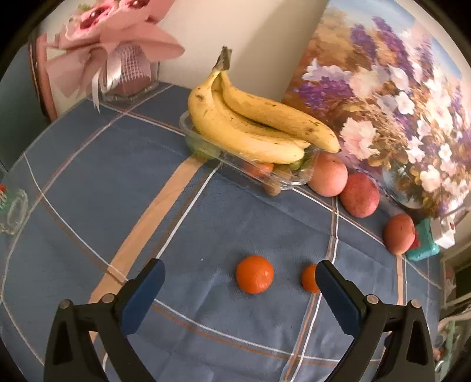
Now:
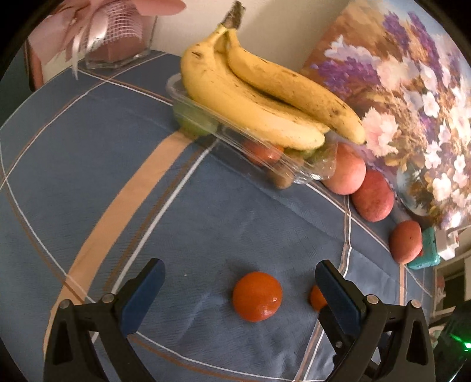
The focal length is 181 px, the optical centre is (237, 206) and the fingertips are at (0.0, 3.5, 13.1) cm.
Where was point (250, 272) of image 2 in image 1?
[248, 256]
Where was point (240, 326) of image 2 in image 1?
[243, 299]
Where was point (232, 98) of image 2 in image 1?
[228, 131]
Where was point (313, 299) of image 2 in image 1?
[304, 281]
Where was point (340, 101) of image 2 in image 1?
[313, 120]
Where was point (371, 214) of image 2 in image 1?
[357, 211]
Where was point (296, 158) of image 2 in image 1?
[285, 170]
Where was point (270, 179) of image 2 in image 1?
[264, 188]
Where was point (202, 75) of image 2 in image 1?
[205, 114]
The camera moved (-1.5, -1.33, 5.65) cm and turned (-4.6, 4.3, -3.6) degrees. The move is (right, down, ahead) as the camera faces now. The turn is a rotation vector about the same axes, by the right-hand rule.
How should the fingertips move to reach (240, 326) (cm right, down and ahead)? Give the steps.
In image 1: (243, 299)
Lens distortion: too large to triangulate
Depth by eye: about 12.3 cm
Right of the camera: about 0.2 cm
Down from the camera: about 9.8 cm
From the fingertips = (right, down, depth) - fingertips = (0.2, 9.8, 12.3) - (0.0, 3.5, 13.1) = (0.2, 6.3, -0.8) cm
If I closed now, would that point be between the fingertips? no
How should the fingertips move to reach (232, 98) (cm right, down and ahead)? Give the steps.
In image 1: (228, 131)
Lens distortion: too large to triangulate
Depth by eye: about 13.2 cm
Right of the camera: about -0.5 cm
Down from the camera: about -9.0 cm
From the fingertips = (right, down, depth) - fingertips = (-0.5, -9.0, 13.2) - (0.0, 3.5, 13.1) = (-0.5, -12.5, 0.1) cm
If I closed now, would that point be between the fingertips? no
